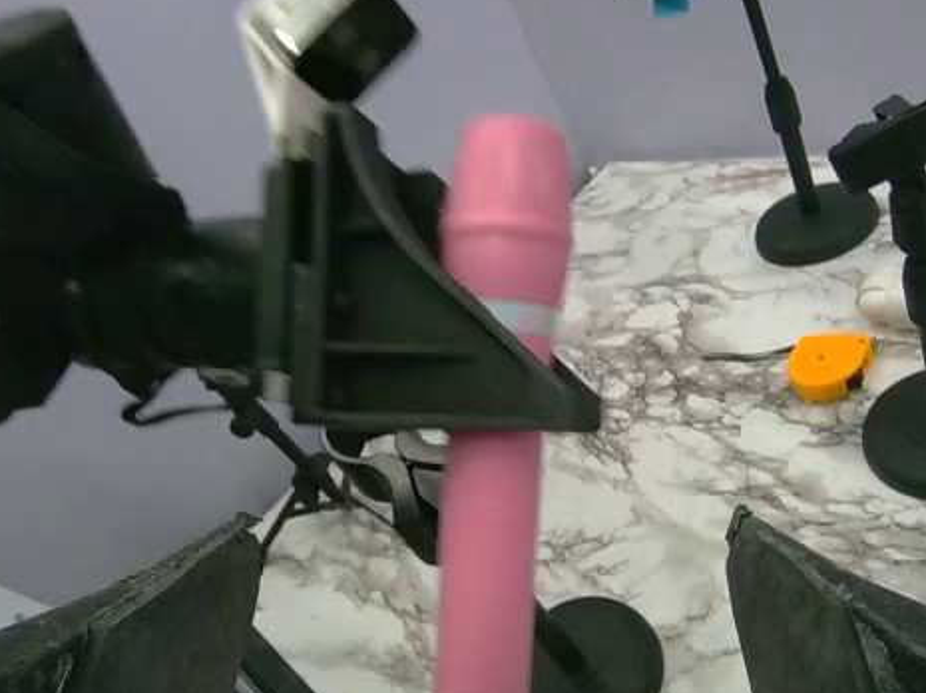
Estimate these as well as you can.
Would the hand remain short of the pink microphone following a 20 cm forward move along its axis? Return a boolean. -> False
